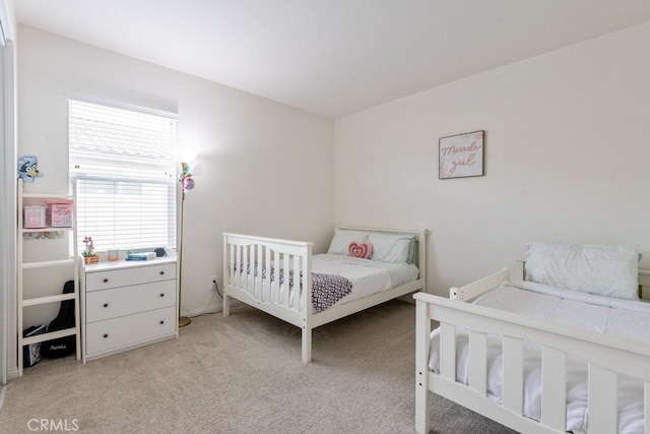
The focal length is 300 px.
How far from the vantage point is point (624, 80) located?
2.11 m

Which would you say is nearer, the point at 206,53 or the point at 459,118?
the point at 206,53

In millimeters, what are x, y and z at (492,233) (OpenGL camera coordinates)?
(1543, -150, -2752)

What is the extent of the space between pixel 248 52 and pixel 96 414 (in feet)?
8.31

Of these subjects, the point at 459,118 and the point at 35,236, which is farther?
the point at 459,118

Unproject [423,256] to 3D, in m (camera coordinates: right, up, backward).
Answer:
(1.04, -0.42, -3.16)

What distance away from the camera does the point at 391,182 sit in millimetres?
3490

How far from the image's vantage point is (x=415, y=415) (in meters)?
1.44

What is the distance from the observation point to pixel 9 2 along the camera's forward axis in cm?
161

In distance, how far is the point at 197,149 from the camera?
9.46ft

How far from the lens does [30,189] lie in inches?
82.3

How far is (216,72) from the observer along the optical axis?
2760mm

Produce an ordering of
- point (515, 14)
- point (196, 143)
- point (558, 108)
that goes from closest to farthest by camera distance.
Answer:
point (515, 14) → point (558, 108) → point (196, 143)

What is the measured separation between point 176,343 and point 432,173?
2823 mm

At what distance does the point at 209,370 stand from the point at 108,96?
2.25 metres

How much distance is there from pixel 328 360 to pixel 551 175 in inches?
89.9

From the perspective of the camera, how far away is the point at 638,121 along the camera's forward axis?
81.3 inches

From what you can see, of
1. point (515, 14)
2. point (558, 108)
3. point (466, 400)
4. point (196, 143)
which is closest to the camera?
point (466, 400)

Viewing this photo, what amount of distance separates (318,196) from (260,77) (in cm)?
162

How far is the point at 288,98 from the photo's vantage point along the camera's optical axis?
3.35 m

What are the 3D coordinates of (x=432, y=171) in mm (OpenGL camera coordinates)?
(1129, 482, -3139)

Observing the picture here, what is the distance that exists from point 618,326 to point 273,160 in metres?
3.11

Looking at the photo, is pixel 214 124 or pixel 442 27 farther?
pixel 214 124
